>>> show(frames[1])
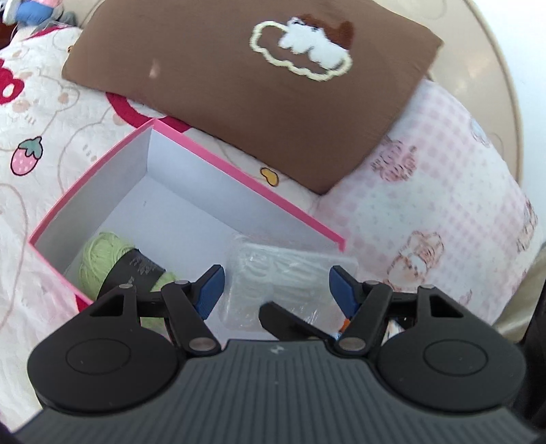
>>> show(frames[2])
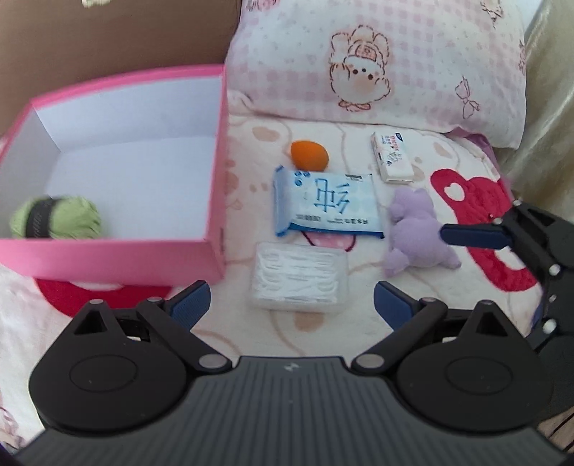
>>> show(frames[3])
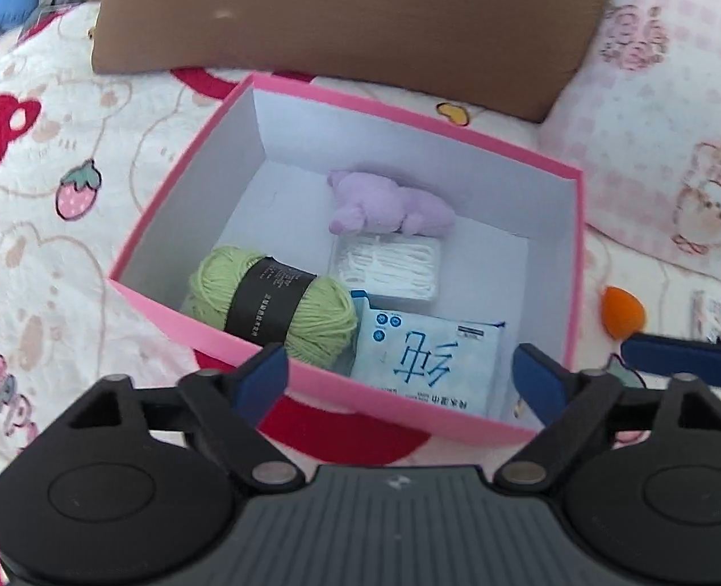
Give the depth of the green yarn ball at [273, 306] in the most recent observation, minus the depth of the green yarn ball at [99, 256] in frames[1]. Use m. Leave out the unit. 0.074
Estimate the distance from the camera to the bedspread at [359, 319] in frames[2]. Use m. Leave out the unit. 0.247
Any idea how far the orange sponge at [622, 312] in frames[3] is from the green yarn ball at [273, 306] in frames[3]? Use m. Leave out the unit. 0.296
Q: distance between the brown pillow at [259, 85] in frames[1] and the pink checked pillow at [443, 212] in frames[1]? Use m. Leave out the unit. 0.383
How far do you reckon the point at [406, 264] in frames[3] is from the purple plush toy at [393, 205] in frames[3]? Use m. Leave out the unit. 0.049
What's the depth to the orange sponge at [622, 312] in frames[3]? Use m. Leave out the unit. 0.328
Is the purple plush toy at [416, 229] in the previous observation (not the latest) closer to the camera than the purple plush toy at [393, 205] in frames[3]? yes
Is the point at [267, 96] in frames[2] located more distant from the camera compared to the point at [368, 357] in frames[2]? yes
